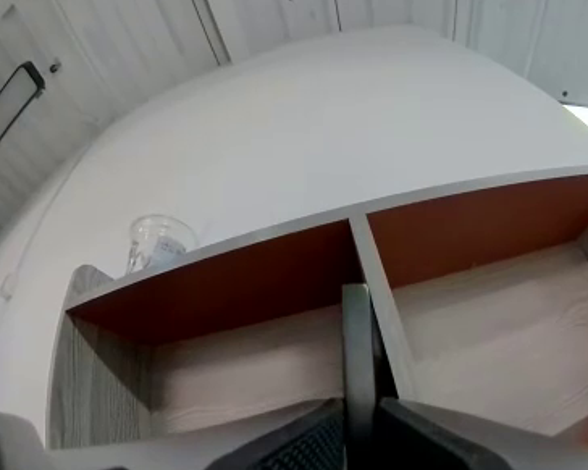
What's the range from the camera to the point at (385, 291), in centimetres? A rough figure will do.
It's about 12 centimetres away.
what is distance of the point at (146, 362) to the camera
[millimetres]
About 288 millimetres.
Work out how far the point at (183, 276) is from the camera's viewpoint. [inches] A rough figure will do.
Roughly 8 inches.
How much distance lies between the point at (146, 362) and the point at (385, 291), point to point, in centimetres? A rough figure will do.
It's about 33 centimetres.
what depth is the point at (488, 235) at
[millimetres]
179 millimetres from the camera.
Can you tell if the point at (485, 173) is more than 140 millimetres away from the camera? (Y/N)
Y
